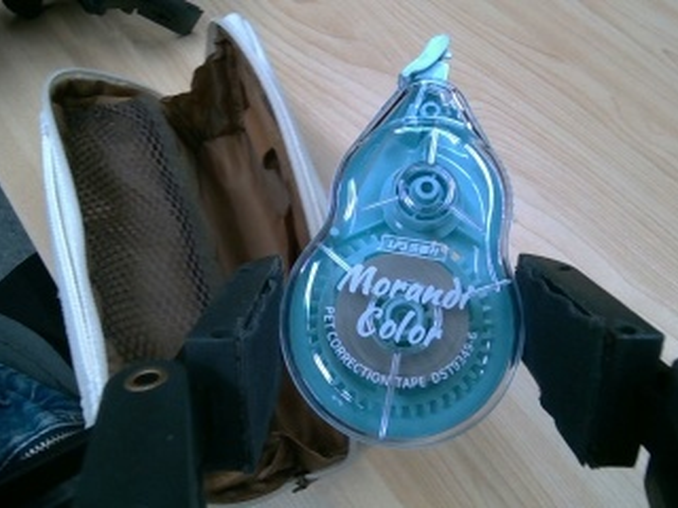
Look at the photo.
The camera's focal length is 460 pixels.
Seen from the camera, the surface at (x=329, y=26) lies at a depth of 34.3 centimeters.
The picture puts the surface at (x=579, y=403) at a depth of 7.3 centimeters.
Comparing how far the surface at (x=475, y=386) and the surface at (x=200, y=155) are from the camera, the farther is the surface at (x=200, y=155).
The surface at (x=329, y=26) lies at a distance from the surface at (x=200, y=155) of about 14.4 centimeters.
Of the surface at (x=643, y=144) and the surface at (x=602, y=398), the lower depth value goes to the surface at (x=602, y=398).
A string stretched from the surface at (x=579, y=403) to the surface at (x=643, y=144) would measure 28.0 centimeters.
